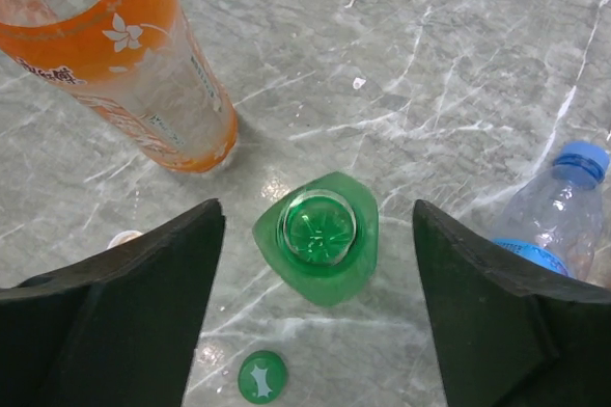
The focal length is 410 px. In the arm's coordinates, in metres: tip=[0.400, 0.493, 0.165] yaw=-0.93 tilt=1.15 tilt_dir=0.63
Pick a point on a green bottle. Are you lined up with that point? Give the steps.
Green bottle: pixel (316, 237)
Where the gripper would land, going straight down: (315, 210)
Gap right in the image ~ 0.001 m
Gap up in the image ~ -0.011 m
Image right, in the arm's axes = (cos(yaw), sin(yaw)) = (cos(-0.93), sin(-0.93)) = (0.598, -0.802)
Image up, in the arm's axes = (-sin(yaw), cos(yaw)) = (0.802, 0.598)
Move = gap right * image right + gap up * image up = 0.001 * (0.598, -0.802) + (-0.011) * (0.802, 0.598) = (-0.008, -0.007) m
New position = tip + move = (0.400, 0.493) + (-0.008, -0.007) = (0.392, 0.486) m
Distance to move = sqrt((-0.008)**2 + (-0.007)**2) = 0.011 m
Lined up (within 0.02 m)? 0.011 < 0.02, so yes
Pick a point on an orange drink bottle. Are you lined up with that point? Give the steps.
Orange drink bottle: pixel (86, 11)
Where the gripper would land, going straight down: (315, 210)
Gap right in the image ~ -0.070 m
Gap up in the image ~ 0.055 m
Image right, in the arm's axes = (cos(yaw), sin(yaw)) = (cos(-0.93), sin(-0.93)) = (0.598, -0.802)
Image up, in the arm's axes = (-sin(yaw), cos(yaw)) = (0.802, 0.598)
Move = gap right * image right + gap up * image up = -0.070 * (0.598, -0.802) + 0.055 * (0.802, 0.598) = (0.002, 0.089) m
New position = tip + move = (0.400, 0.493) + (0.002, 0.089) = (0.402, 0.582) m
Distance to move = sqrt(0.002**2 + 0.089**2) = 0.089 m
Lined up (within 0.02 m)? 0.089 >= 0.02, so no
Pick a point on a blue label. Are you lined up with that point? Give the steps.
Blue label: pixel (526, 247)
Where the gripper would land, going straight down: (315, 210)
Gap right in the image ~ 0.118 m
Gap up in the image ~ -0.008 m
Image right, in the arm's axes = (cos(yaw), sin(yaw)) = (cos(-0.93), sin(-0.93)) = (0.598, -0.802)
Image up, in the arm's axes = (-sin(yaw), cos(yaw)) = (0.802, 0.598)
Move = gap right * image right + gap up * image up = 0.118 * (0.598, -0.802) + (-0.008) * (0.802, 0.598) = (0.064, -0.099) m
New position = tip + move = (0.400, 0.493) + (0.064, -0.099) = (0.464, 0.394) m
Distance to move = sqrt(0.064**2 + (-0.099)**2) = 0.118 m
Lined up (within 0.02 m)? 0.118 >= 0.02, so no
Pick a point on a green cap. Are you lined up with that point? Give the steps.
Green cap: pixel (264, 372)
Where the gripper would land, going straight down: (315, 210)
Gap right in the image ~ -0.035 m
Gap up in the image ~ -0.081 m
Image right, in the arm's axes = (cos(yaw), sin(yaw)) = (cos(-0.93), sin(-0.93)) = (0.598, -0.802)
Image up, in the arm's axes = (-sin(yaw), cos(yaw)) = (0.802, 0.598)
Move = gap right * image right + gap up * image up = -0.035 * (0.598, -0.802) + (-0.081) * (0.802, 0.598) = (-0.086, -0.020) m
New position = tip + move = (0.400, 0.493) + (-0.086, -0.020) = (0.314, 0.473) m
Distance to move = sqrt((-0.086)**2 + (-0.020)**2) = 0.088 m
Lined up (within 0.02 m)? 0.088 >= 0.02, so no
